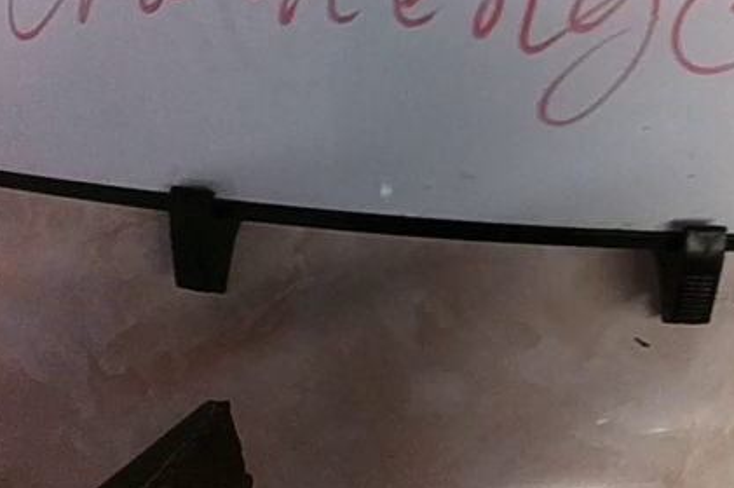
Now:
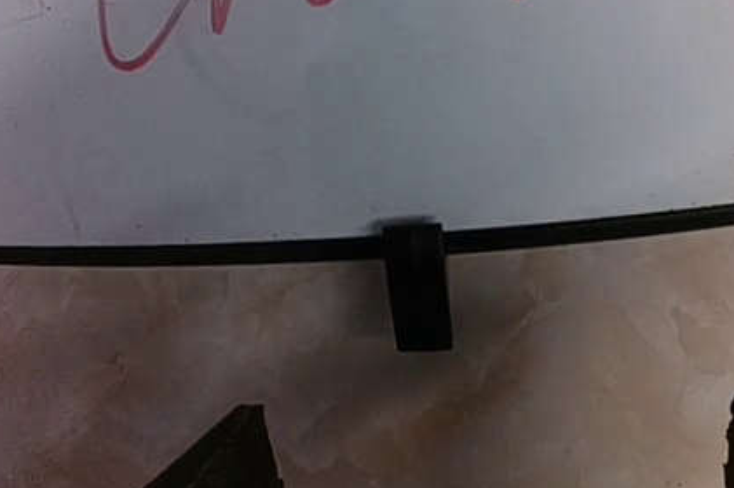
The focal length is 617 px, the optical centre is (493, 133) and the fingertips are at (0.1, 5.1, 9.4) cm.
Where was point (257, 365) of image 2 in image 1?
[88, 283]
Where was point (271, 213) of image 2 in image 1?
[104, 162]
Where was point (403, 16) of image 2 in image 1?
[202, 28]
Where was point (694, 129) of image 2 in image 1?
[422, 150]
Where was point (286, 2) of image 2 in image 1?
[127, 7]
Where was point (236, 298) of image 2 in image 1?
[84, 229]
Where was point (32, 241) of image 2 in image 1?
out of view
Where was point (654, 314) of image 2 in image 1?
[400, 307]
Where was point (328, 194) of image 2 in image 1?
[142, 155]
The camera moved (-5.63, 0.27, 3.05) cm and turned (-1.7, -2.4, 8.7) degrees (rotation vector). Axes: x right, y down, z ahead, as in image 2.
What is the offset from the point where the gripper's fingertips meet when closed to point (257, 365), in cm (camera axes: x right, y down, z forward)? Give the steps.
Match in image 1: (88, 283)
Lens distortion: too large to triangulate
Depth by eye: about 14.6 cm
Right of the camera: about -6.2 cm
Down from the camera: about 6.1 cm
Offset = (right, down, depth) - fingertips = (-6.2, 6.1, 14.6) - (0.1, 5.1, 9.4) = (-6.3, 1.0, 5.2) cm
If I closed now, would that point be between the fingertips? no
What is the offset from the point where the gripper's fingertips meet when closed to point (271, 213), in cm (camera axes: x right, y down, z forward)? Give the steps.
Match in image 1: (104, 162)
Lens distortion: too large to triangulate
Depth by eye: about 13.4 cm
Right of the camera: about -5.1 cm
Down from the camera: about 1.8 cm
Offset = (right, down, depth) - fingertips = (-5.1, 1.8, 13.4) - (0.1, 5.1, 9.4) = (-5.2, -3.3, 4.0) cm
If I closed now, would that point be between the fingertips? no
